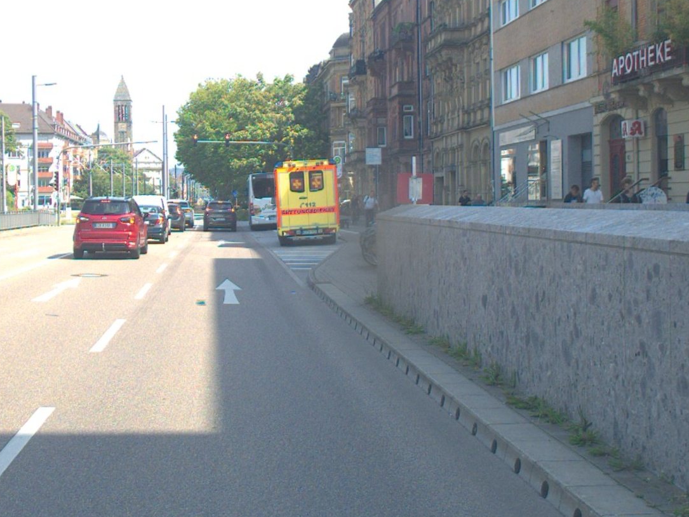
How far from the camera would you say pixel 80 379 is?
9058 mm

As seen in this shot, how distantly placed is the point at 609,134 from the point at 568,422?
30679 mm

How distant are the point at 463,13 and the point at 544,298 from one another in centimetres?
4922

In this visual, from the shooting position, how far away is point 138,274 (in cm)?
2173

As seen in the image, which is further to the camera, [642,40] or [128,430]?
[642,40]

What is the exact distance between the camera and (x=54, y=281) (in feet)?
63.8

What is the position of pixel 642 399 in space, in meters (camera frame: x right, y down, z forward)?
(1.65, 0.75, 5.91)

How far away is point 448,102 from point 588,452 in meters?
53.4

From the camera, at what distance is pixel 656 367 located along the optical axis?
5.70 metres

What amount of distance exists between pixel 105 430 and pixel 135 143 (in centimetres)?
6661

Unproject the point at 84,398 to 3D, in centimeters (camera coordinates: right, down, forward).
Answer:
(-208, 107, 816)

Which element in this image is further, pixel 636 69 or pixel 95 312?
pixel 636 69

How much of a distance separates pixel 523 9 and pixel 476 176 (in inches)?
448

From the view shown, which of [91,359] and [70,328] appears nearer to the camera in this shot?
[91,359]

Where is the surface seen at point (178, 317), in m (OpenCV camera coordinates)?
(-2.26, 0.78, 13.91)

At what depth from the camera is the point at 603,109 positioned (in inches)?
1402

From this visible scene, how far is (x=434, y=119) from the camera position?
6274cm

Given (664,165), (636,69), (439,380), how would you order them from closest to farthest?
(439,380)
(636,69)
(664,165)

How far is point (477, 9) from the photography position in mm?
53356

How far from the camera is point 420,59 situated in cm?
6629

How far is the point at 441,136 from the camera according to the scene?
194ft

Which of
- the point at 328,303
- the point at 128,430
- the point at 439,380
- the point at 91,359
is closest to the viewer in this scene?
the point at 128,430

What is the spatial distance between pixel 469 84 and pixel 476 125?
309 cm
